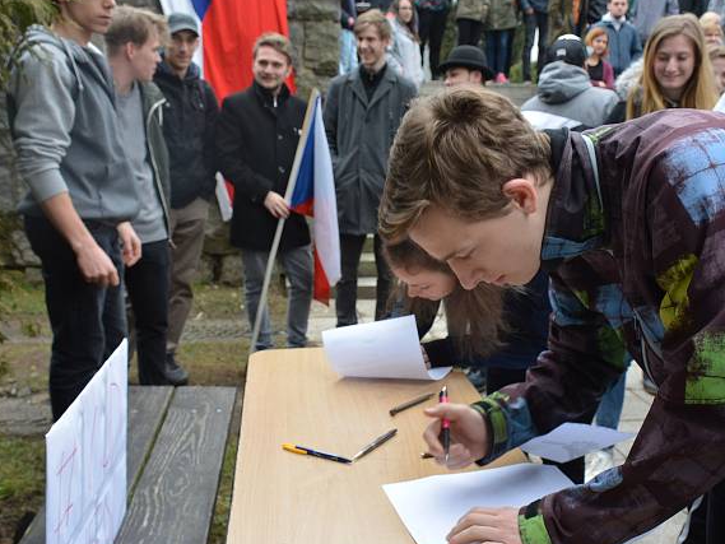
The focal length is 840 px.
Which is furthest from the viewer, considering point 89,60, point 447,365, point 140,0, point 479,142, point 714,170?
point 140,0

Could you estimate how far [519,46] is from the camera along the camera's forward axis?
11.3m

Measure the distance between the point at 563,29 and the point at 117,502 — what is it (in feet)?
28.9

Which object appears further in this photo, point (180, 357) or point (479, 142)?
point (180, 357)

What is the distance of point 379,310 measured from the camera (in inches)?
189

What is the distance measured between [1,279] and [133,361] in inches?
88.3

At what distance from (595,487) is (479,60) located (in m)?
3.45

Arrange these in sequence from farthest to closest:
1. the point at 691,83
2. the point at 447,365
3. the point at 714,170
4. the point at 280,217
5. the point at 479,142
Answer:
the point at 280,217 > the point at 691,83 > the point at 447,365 > the point at 479,142 > the point at 714,170

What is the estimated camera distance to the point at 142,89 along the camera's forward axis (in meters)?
3.67

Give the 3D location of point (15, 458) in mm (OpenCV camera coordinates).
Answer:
(-1375, 739, 3410)

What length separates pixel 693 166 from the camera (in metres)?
0.96

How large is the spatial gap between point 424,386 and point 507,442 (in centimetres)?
56

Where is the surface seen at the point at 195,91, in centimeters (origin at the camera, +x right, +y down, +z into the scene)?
(-92, -100, 467)

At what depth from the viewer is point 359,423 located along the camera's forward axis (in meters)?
1.83

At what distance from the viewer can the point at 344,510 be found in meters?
1.44

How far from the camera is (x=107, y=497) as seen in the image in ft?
5.15

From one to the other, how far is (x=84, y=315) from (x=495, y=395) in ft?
5.66

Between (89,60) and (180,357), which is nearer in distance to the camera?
(89,60)

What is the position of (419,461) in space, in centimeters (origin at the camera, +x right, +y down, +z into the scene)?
(11, 37, 163)

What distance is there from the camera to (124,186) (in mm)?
3007

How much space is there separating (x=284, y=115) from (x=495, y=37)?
19.6 ft

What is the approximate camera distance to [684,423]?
100 cm

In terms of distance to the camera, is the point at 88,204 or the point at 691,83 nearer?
the point at 88,204
